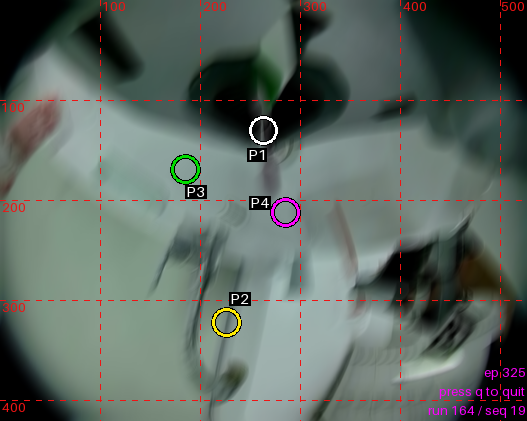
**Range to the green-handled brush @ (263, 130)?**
9.9 cm.

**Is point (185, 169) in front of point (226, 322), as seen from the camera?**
Yes.

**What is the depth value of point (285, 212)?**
31.5 cm.

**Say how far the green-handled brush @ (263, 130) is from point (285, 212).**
23.5 cm.

